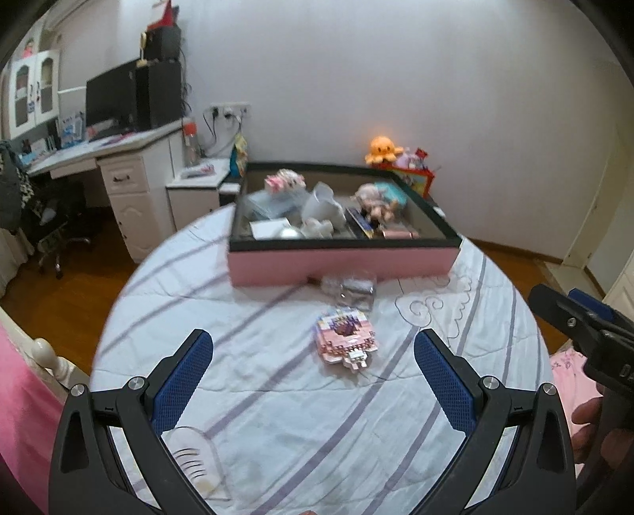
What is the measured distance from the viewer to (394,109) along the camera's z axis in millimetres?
1124

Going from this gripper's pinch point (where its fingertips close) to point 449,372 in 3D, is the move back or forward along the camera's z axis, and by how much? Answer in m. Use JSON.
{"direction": "back", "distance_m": 0.058}

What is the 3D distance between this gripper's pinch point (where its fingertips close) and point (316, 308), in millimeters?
110

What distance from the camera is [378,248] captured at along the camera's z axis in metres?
0.248

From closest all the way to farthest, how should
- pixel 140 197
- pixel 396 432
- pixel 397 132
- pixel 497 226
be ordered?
pixel 396 432
pixel 140 197
pixel 397 132
pixel 497 226

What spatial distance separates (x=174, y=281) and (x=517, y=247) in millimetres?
2548

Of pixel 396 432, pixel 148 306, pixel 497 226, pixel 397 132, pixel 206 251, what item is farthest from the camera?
pixel 497 226

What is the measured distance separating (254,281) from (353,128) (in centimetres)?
126.3

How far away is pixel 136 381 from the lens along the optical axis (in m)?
0.060

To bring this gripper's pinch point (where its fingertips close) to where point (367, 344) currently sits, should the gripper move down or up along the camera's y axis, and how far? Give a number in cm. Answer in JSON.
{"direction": "down", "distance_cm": 3.4}

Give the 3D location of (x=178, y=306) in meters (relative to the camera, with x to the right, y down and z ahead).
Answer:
(-0.134, 0.046, 0.218)

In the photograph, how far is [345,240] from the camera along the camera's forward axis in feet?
0.774

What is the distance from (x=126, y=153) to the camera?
76.0 centimetres

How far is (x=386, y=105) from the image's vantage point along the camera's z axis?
1110mm

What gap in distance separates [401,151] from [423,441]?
4.222 feet

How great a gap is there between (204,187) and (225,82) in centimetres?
63.6

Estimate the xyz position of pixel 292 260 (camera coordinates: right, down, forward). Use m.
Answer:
(-0.019, 0.000, 0.240)

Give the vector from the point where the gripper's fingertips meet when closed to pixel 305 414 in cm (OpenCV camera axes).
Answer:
(-0.4, 8.1, 2.7)

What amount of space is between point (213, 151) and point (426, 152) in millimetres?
1285

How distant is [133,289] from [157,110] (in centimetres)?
114.6

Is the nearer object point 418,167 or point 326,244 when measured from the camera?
point 326,244

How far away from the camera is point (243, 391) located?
16.6cm

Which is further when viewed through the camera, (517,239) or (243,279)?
(517,239)

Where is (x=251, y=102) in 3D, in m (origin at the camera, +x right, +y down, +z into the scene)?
(-0.333, -0.871, 1.117)

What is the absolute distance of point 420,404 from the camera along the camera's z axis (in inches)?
6.54

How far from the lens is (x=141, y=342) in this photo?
0.583ft

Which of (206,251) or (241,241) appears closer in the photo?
(241,241)
